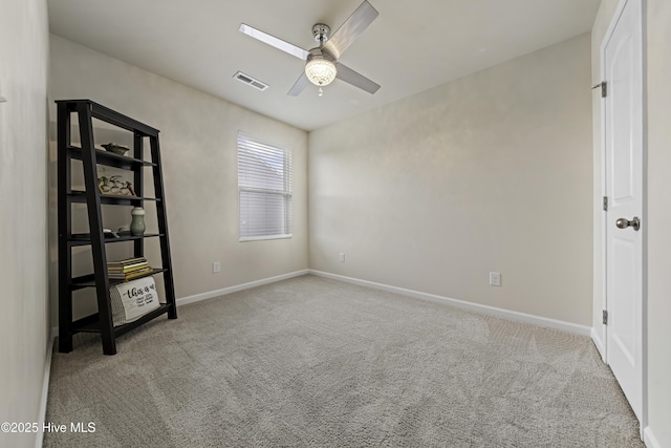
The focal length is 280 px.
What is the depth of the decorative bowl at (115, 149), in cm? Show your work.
Opposite edges: (101, 144), (128, 151)
Physical size ≈ 23.2 cm
Size in pixels = √((128 − 101)² + (151 − 144)²) = 28 px
Distance from the camera = focal length × physical size ÷ size in pixels = 280 × 23.2 ÷ 28 = 232.0 cm
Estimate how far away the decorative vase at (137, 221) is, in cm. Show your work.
Opposite edges: (137, 207), (137, 235)
Physical size ≈ 25.6 cm
Size in pixels = 235 − 207 = 28 px
Distance from the camera = focal length × physical size ÷ size in pixels = 280 × 25.6 ÷ 28 = 256.0 cm
